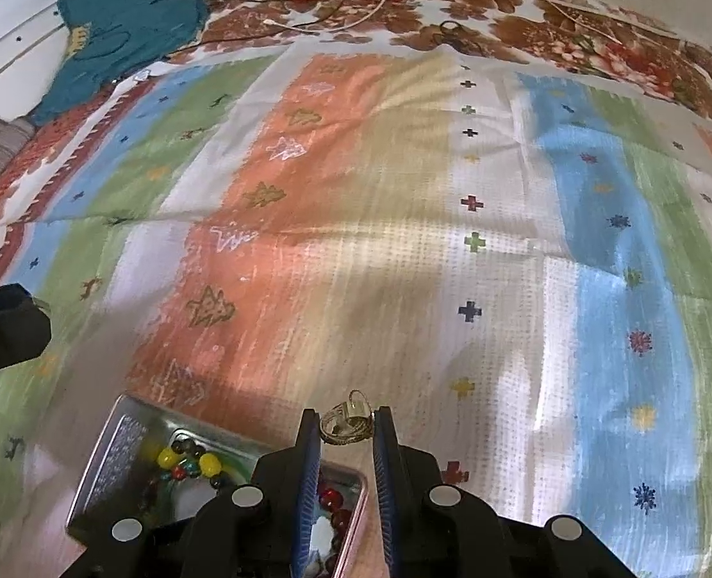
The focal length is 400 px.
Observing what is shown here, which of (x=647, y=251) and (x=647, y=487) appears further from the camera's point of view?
(x=647, y=251)

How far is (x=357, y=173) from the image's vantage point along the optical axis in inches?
13.98

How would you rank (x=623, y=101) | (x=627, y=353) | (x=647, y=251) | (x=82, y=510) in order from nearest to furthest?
1. (x=82, y=510)
2. (x=627, y=353)
3. (x=647, y=251)
4. (x=623, y=101)

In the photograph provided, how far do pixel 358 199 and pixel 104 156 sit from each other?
38.7 cm

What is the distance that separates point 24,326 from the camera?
0.093 metres

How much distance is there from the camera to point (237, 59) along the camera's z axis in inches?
22.45

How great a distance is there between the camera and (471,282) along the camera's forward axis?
27.6 cm

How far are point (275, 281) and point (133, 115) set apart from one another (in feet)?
1.465

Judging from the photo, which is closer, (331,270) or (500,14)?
(331,270)

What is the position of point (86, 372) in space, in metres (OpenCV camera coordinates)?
(-0.209, 0.059, 0.249)

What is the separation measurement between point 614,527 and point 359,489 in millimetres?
168

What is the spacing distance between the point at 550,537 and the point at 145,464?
0.230 metres

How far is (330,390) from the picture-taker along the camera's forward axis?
24.4 cm

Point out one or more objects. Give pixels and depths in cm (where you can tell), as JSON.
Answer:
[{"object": "tray", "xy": [109, 460], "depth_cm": 16.9}, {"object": "clasp", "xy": [347, 422]}]

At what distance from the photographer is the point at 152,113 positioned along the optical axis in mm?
495

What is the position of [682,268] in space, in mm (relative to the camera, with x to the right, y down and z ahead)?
(304, -29, 274)

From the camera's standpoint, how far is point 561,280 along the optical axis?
26.4cm

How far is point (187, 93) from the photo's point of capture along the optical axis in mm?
516
